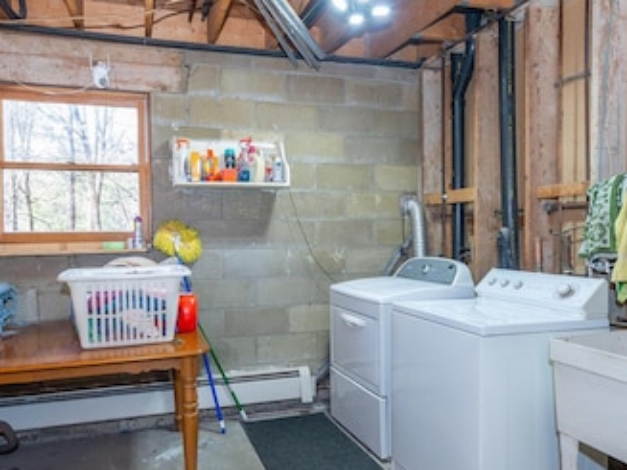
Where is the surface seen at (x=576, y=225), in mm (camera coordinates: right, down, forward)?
(1304, -43, 2663)

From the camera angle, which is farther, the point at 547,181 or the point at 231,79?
the point at 231,79

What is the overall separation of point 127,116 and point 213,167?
2.15 feet

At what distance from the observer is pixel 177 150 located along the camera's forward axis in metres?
3.05

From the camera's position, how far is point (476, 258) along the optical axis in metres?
3.21

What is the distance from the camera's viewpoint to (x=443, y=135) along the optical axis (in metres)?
3.71

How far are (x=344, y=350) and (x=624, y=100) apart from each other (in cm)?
188

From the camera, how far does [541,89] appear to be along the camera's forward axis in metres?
2.79

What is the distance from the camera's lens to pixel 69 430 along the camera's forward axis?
3.01 m

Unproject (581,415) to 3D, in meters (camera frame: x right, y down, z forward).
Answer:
(0.89, 0.61, 1.77)

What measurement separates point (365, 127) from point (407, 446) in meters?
2.13

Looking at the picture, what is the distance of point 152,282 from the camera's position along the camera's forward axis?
2.34m

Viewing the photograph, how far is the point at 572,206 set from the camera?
8.84ft

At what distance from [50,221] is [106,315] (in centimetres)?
113

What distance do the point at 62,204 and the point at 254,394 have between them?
5.55 feet

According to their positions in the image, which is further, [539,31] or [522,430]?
[539,31]

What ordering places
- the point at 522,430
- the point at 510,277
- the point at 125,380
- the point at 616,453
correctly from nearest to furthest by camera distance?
the point at 616,453
the point at 522,430
the point at 510,277
the point at 125,380

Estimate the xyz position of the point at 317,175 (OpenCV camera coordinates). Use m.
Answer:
(0.01, -0.40, 3.53)

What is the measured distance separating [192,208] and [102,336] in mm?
1196

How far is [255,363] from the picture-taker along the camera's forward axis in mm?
3402

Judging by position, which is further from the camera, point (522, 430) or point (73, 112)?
point (73, 112)

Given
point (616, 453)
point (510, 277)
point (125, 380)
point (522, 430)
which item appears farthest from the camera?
point (125, 380)

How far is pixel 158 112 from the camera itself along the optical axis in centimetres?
318
